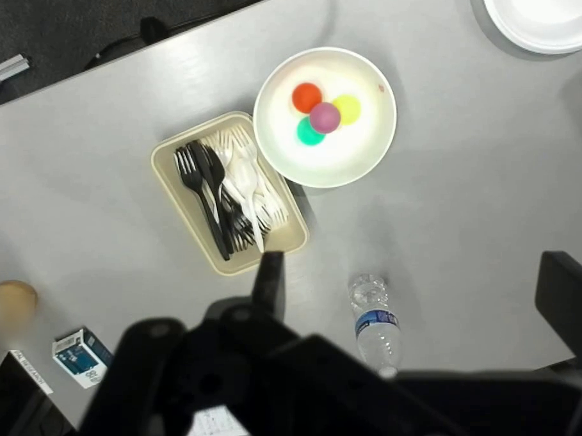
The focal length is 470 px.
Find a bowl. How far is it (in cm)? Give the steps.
Position in the image: (329, 164)
Opposite edges: (253, 117), (396, 117)
Size in the image = 396 - 253 = 143 px
Physical size ~ 18.0 cm
Depth = focal length * physical size / size in the image = 470 * 18.0 / 143 = 59.2 cm
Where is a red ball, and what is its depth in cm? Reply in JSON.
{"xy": [306, 97], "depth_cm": 61.2}
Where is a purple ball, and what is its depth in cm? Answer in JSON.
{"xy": [326, 116], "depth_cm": 60.1}
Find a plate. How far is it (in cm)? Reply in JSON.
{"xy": [556, 12], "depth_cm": 60.6}
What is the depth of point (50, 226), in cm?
70.2
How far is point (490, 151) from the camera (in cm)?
68.8
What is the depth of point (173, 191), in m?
0.648
